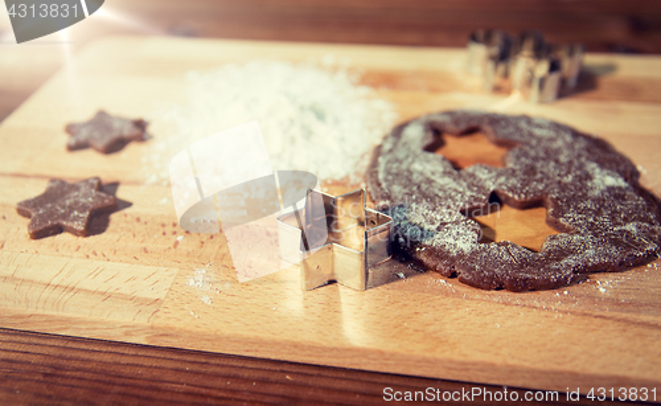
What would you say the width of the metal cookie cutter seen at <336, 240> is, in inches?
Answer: 1.9 in
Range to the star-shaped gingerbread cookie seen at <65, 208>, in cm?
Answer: 33.3 cm
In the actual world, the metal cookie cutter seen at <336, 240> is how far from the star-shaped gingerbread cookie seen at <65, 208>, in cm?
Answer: 13.0 cm
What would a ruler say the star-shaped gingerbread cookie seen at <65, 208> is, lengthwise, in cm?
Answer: 4.6 cm
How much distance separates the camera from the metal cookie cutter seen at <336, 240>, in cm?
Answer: 31.7 cm
